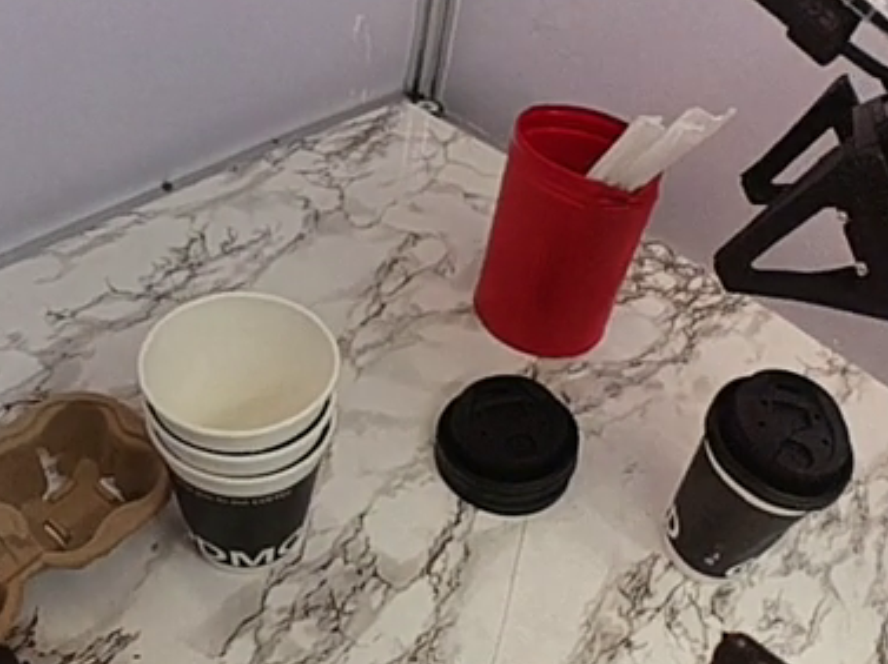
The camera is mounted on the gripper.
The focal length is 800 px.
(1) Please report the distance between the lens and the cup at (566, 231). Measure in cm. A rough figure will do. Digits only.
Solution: 50
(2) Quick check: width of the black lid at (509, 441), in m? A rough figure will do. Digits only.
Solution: 0.09
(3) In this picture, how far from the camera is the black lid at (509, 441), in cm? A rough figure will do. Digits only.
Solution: 46
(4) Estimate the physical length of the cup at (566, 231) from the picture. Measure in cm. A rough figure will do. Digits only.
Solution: 18
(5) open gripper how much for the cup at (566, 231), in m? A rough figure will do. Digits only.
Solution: 0.10
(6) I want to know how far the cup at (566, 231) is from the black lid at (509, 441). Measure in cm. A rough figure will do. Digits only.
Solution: 14
